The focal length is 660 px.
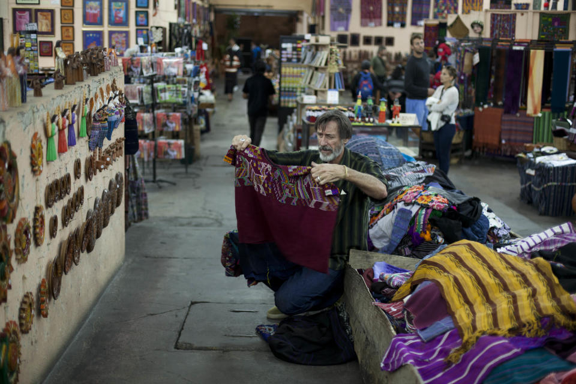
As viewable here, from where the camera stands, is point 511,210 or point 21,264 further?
point 511,210

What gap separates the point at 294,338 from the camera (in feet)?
14.3

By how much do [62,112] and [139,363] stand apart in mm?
1626

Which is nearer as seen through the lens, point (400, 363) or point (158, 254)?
point (400, 363)

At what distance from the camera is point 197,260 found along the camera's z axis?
6312 mm

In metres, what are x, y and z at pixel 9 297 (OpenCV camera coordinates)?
(-1.35, 0.51, 3.21)

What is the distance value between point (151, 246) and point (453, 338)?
4124mm

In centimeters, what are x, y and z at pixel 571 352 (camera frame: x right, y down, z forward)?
(135, 76, 314)

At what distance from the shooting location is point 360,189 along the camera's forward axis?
4262 millimetres

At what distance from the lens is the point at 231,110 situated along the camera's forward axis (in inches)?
704

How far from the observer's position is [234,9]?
74.7 feet

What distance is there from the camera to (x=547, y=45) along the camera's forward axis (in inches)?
410

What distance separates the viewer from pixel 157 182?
371 inches

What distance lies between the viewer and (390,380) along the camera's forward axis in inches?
131

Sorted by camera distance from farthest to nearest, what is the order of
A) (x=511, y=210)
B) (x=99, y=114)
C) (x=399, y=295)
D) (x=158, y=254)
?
(x=511, y=210) > (x=158, y=254) > (x=99, y=114) > (x=399, y=295)

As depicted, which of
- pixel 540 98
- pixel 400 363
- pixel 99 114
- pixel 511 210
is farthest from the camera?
pixel 540 98

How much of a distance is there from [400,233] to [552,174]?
3951 mm

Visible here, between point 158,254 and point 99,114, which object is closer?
point 99,114

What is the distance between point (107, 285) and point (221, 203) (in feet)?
10.3

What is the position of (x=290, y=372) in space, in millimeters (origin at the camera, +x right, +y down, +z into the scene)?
(13, 1127, 4133)

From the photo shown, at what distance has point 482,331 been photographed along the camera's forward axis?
123 inches

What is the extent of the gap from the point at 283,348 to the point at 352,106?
5868 mm

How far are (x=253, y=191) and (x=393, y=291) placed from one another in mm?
1146
